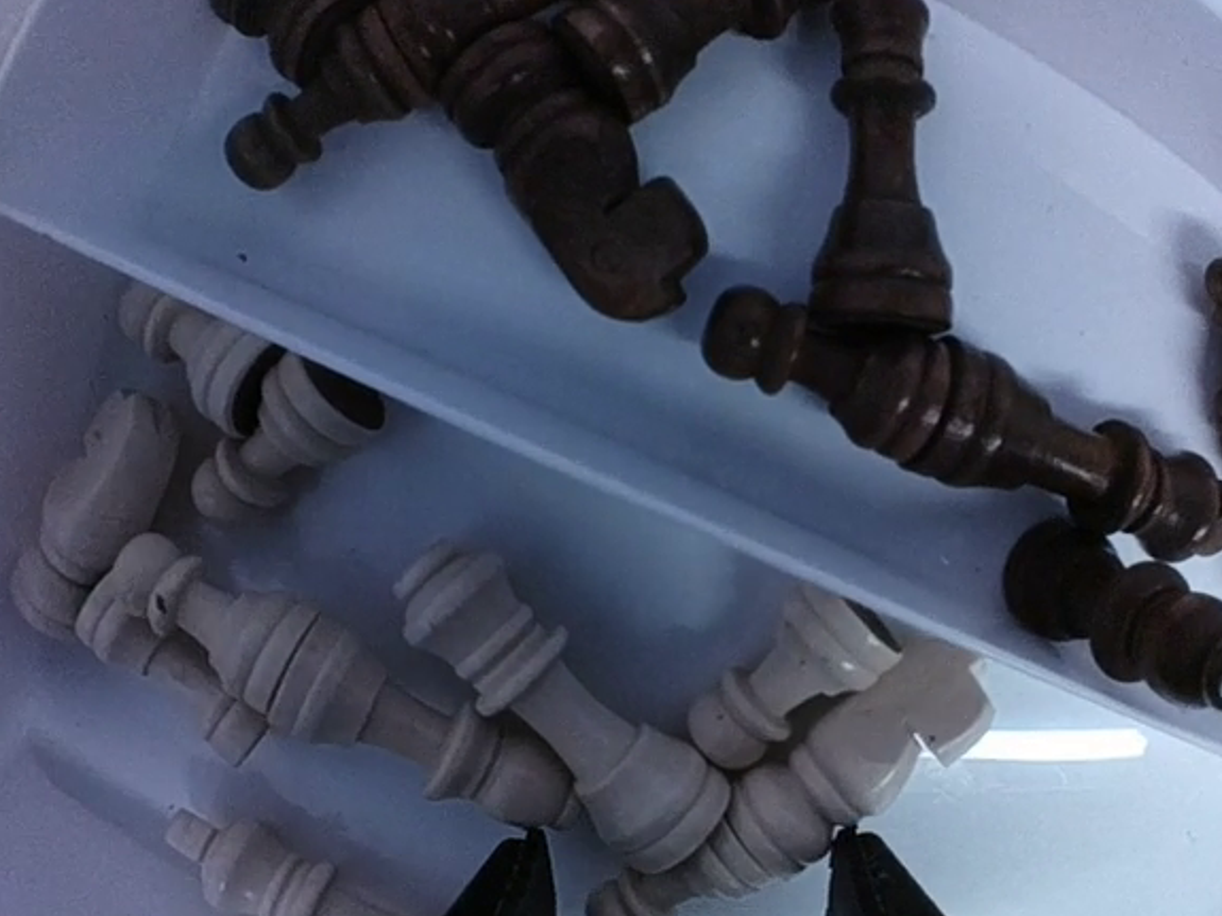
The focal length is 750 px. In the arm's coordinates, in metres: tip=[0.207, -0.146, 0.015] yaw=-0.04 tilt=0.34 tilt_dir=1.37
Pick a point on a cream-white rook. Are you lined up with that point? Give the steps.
Cream-white rook: at (651, 793)
Going straight down, the gripper lands at: (689, 869)
Error right in the image ≈ -0.005 m
Error up in the image ≈ 0.015 m
Image right, in the arm's axes = (cos(yaw), sin(yaw)) = (cos(-0.04), sin(-0.04)) = (0.999, -0.040)
Image up, in the arm's axes = (-sin(yaw), cos(yaw)) = (0.040, 0.999)
Move = error right × image right + error up × image up = -0.005 × (0.999, -0.040) + 0.015 × (0.040, 0.999) = (-0.004, 0.015) m
Target = tip + move = (0.207, -0.146) + (-0.004, 0.015) = (0.203, -0.131) m
Length of the move = √((-0.004)² + 0.015²) = 0.016 m
Lined up (within 0.02 m)? 0.016 < 0.02, so yes
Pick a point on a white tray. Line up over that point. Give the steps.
White tray: at (1118, 137)
Going straight down, the gripper lands at: (689, 869)
Error right in the image ≈ 0.068 m
Error up in the image ≈ 0.103 m
Image right, in the arm's axes = (cos(yaw), sin(yaw)) = (cos(-0.04), sin(-0.04)) = (0.999, -0.040)
Image up, in the arm's axes = (-sin(yaw), cos(yaw)) = (0.040, 0.999)
Move = error right × image right + error up × image up = 0.068 × (0.999, -0.040) + 0.103 × (0.040, 0.999) = (0.072, 0.100) m
Target = tip + move = (0.207, -0.146) + (0.072, 0.100) = (0.279, -0.046) m
Length of the move = √(0.072² + 0.100²) = 0.123 m
Lined up to begin with (within 0.02 m)? 0.123 ≥ 0.02, so no
